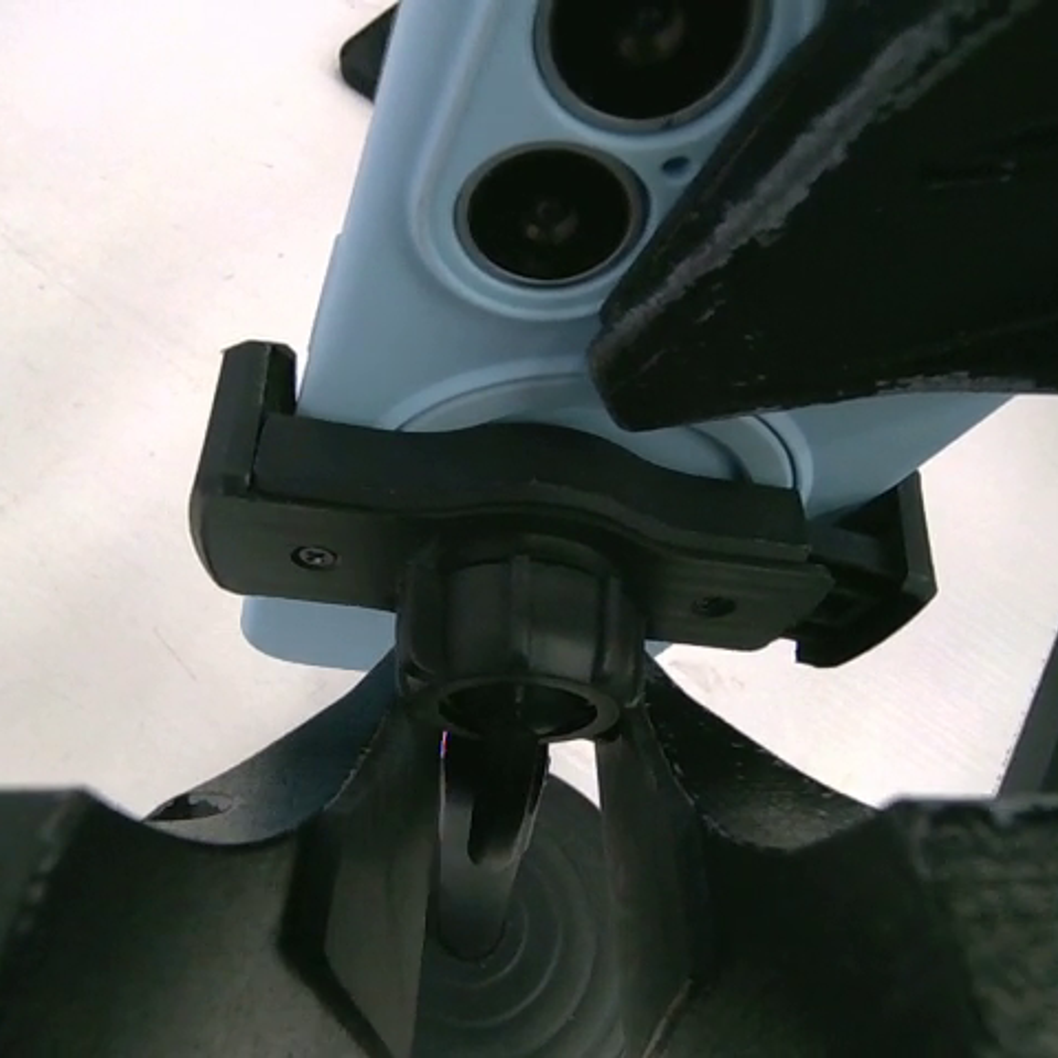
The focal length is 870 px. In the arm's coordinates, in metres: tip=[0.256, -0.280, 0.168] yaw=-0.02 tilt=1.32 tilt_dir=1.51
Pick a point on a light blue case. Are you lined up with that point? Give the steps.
Light blue case: pixel (426, 342)
Going straight down, the gripper lands at: (517, 642)
Error right in the picture: about -0.018 m
Error up in the picture: about 0.010 m
Picture right, in the arm's axes = (cos(yaw), sin(yaw)) = (cos(-0.02), sin(-0.02)) = (1.000, -0.020)
Picture up, in the arm's axes = (-sin(yaw), cos(yaw)) = (0.020, 1.000)
Move = error right * picture right + error up * picture up = -0.018 * (1.000, -0.020) + 0.010 * (0.020, 1.000) = (-0.018, 0.010) m
Goal = tip + move = (0.256, -0.280) + (-0.018, 0.010) = (0.238, -0.270) m
Distance to move = sqrt((-0.018)^2 + 0.010^2) = 0.021 m
Lined up (within 0.02 m)? 0.021 >= 0.02, so no
